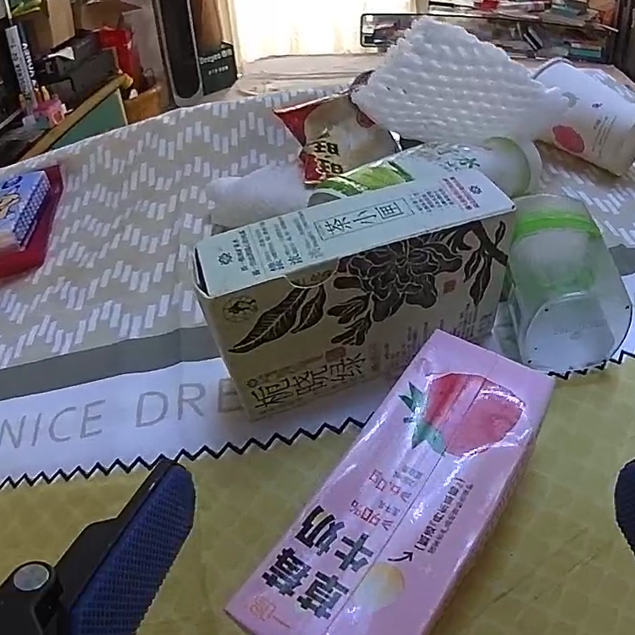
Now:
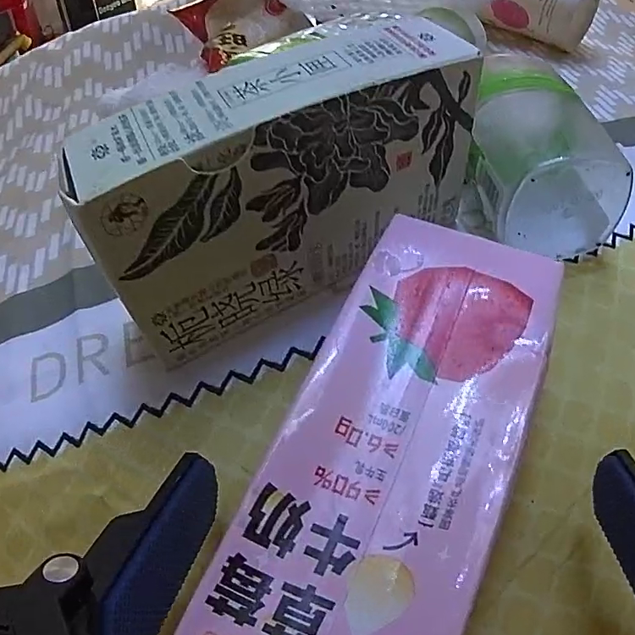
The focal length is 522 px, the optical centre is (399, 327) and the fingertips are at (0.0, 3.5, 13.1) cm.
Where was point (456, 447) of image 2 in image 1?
[450, 501]
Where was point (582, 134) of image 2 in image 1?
[598, 269]
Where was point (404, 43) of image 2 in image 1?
[456, 195]
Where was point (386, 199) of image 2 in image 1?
[433, 313]
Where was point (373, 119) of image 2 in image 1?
[426, 257]
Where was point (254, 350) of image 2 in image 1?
[321, 414]
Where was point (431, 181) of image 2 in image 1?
[471, 302]
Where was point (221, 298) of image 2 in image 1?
[300, 374]
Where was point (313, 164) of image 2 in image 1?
[379, 286]
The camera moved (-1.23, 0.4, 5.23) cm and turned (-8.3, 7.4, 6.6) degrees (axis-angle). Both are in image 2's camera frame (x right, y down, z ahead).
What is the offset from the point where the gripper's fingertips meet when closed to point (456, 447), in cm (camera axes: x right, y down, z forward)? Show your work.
Same point in image 1: (450, 501)
Lens distortion: small
Corrected for the turn = (450, 501) rotated by (8.3, -7.4, -6.6) degrees = (396, 417)
Shift in x = 396 - 456 = -60 px
Pixels from centre = 396 - 399 = -3 px
Depth = (focal length × move right - pixels from centre × move ahead) / shift = (522 × (-1.23) - (-3) × 5.23) / (-60) = (-642.06 - (-15.69)) / (-60) = -626.37 / (-60) = 10.4 cm
Right of the camera = (x - centre x) × depth / focal length = (456 - 399) × 10.4 / 522 = 1.1 cm
Down from the camera = (y - centre y) × depth / focal length = (447 - 327) × 10.4 / 522 = 2.4 cm
From the fingertips = (right, down, depth) - fingertips = (1.1, 2.4, 10.4) - (0.0, 3.5, 13.1) = (1.1, -1.1, -2.7) cm
Is that point where the fingertips would close? maybe
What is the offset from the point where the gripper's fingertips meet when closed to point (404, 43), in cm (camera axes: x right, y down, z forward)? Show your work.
Same point in image 1: (456, 195)
Lens distortion: too large to triangulate
Estimated depth ≈ 14.4 cm
Right of the camera ≈ 0.2 cm
Down from the camera ≈ -8.7 cm
From the fingertips = (right, down, depth) - fingertips = (0.2, -8.7, 14.4) - (0.0, 3.5, 13.1) = (0.2, -12.2, 1.3) cm
Is that point where the fingertips would close? no
